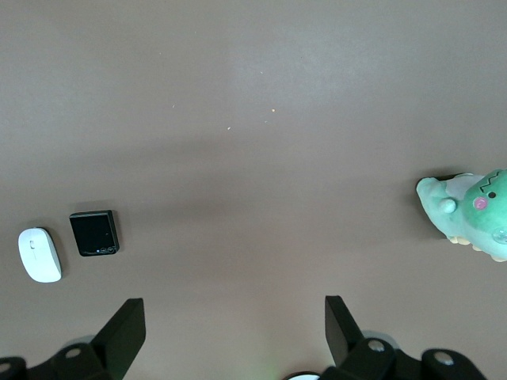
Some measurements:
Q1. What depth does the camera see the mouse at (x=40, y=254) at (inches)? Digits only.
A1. 21.7

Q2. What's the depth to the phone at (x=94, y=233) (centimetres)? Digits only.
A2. 55.1

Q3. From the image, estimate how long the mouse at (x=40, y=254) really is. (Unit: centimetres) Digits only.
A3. 10.8

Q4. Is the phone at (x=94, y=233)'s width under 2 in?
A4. no

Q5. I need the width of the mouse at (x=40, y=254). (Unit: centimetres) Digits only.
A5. 6.1

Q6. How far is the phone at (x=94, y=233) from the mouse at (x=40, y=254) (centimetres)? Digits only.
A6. 10.8

